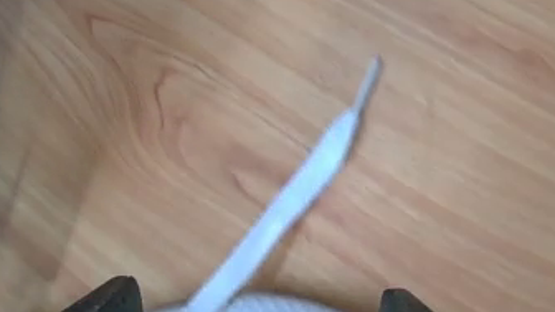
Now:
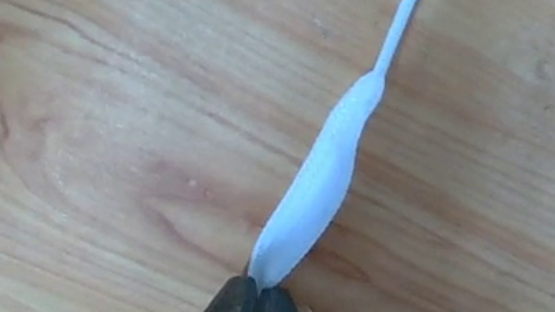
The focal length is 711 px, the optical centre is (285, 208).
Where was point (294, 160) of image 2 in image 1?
[304, 147]
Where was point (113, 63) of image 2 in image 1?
[218, 89]
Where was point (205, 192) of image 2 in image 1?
[257, 163]
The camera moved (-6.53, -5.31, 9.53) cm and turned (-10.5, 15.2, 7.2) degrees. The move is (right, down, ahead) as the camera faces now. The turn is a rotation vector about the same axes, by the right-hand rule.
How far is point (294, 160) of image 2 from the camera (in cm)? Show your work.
Match in image 1: (304, 147)
Lens distortion: small
Corrected for the turn = (304, 147) rotated by (10.5, -15.2, -7.2) degrees = (92, 18)
Disparity in x = 92 − 294 = -202 px
Pixels from centre = 92 − 285 = -193 px
Depth = (focal length × move right − pixels from centre × move ahead) ÷ disparity = (711 × (-6.53) − (-193) × 9.53) ÷ (-202) = (-4642.83 − (-1839.29)) ÷ (-202) = -2803.54 ÷ (-202) = 13.9 cm
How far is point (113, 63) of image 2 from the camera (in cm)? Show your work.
Match in image 1: (218, 89)
Lens distortion: small
Corrected for the turn = (218, 89) rotated by (10.5, -15.2, -7.2) degrees = (-16, -41)
Disparity in x = -16 − 113 = -129 px
Pixels from centre = -16 − 285 = -301 px
Depth = (focal length × move right − pixels from centre × move ahead) ÷ disparity = (711 × (-6.53) − (-301) × 9.53) ÷ (-129) = (-4642.83 − (-2868.53)) ÷ (-129) = -1774.3 ÷ (-129) = 13.8 cm
